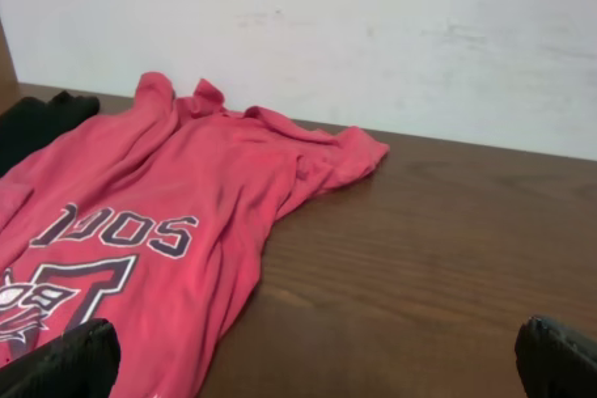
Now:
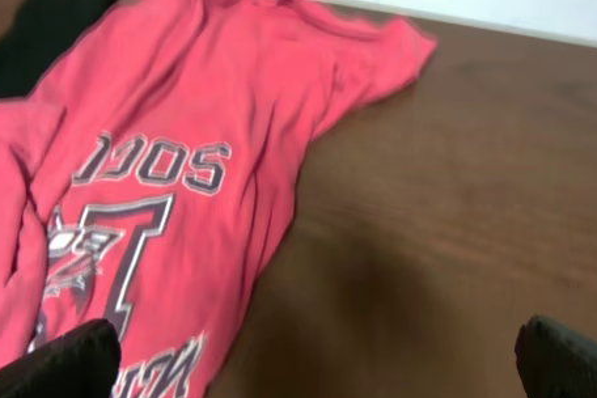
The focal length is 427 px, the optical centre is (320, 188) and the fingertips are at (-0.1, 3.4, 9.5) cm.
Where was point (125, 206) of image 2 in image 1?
[83, 264]
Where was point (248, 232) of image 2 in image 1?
[211, 293]
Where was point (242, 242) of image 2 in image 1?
[205, 302]
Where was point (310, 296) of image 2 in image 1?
[276, 358]
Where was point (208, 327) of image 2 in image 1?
[163, 390]
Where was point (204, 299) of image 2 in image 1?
[161, 358]
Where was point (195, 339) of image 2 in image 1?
out of view
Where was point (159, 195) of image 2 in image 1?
[121, 257]
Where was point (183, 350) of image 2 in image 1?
out of view
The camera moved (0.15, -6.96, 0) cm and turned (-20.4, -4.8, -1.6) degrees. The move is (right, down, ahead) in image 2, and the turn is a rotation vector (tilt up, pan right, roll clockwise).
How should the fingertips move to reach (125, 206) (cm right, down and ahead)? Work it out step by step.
Same point in image 1: (83, 264)
Lens distortion: small
With the camera's turn undone = (83, 264) rotated by (20.4, 4.8, 1.6) degrees = (127, 104)
Shift in y = 104 - 206 = -102 px
Pixels from centre = 104 - 188 = -84 px
Depth = (focal length * move down - pixels from centre * move ahead) / shift = (427 * (-6.96) - (-84) * 0) / (-102) = (-2971.92 - 0) / (-102) = -2971.92 / (-102) = 29.1 cm
Right of the camera = (x - centre x) * depth / focal length = (125 - 320) * 29.1 / 427 = -13.3 cm
Down from the camera = (y - centre y) * depth / focal length = (206 - 188) * 29.1 / 427 = 1.2 cm
From the fingertips = (right, down, depth) - fingertips = (-13.3, 1.2, 29.1) - (-0.1, 3.4, 9.5) = (-13.2, -2.2, 19.6) cm
Between the fingers? no
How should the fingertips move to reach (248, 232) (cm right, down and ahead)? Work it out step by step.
Same point in image 1: (211, 293)
Lens distortion: small
With the camera's turn undone = (211, 293) rotated by (20.4, 4.8, 1.6) degrees = (250, 136)
Shift in y = 136 - 232 = -96 px
Pixels from centre = 136 - 188 = -52 px
Depth = (focal length * move down - pixels from centre * move ahead) / shift = (427 * (-6.96) - (-52) * 0) / (-96) = (-2971.92 - 0) / (-96) = -2971.92 / (-96) = 31.0 cm
Right of the camera = (x - centre x) * depth / focal length = (248 - 320) * 31.0 / 427 = -5.2 cm
Down from the camera = (y - centre y) * depth / focal length = (232 - 188) * 31.0 / 427 = 3.2 cm
From the fingertips = (right, down, depth) - fingertips = (-5.2, 3.2, 31.0) - (-0.1, 3.4, 9.5) = (-5.1, -0.2, 21.5) cm
Between the fingers? no
